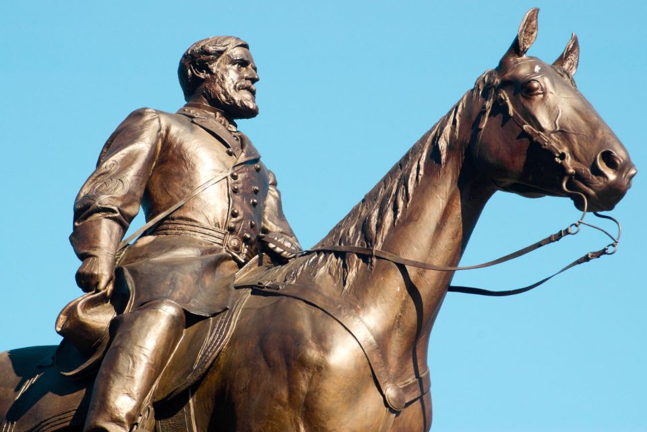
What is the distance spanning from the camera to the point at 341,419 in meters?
17.3

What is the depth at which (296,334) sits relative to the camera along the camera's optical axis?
17828mm

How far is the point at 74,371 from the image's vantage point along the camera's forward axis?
1959 cm

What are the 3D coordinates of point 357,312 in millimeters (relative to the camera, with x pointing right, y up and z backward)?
(270, -761, -17953)

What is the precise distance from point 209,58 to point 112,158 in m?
2.90

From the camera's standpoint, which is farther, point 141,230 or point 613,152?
point 141,230

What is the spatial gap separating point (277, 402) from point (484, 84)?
11.2 feet

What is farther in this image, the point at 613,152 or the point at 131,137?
the point at 131,137

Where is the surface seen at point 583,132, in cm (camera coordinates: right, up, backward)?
(208, 67, -1812)

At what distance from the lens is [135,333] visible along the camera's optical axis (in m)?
18.6

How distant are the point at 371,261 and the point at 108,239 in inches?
108

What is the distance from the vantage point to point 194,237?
2134 centimetres

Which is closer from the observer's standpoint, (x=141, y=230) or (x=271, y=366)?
(x=271, y=366)

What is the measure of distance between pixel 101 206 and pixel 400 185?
2.99 metres

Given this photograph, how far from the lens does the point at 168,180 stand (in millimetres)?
21922

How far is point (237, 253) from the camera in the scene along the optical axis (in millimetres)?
21734

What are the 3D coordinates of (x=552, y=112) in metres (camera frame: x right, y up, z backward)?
(1.85, 0.84, -18.34)

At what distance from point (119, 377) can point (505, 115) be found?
379cm

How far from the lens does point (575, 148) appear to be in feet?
59.3

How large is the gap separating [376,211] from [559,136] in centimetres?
169

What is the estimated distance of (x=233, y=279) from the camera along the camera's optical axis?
20.2m
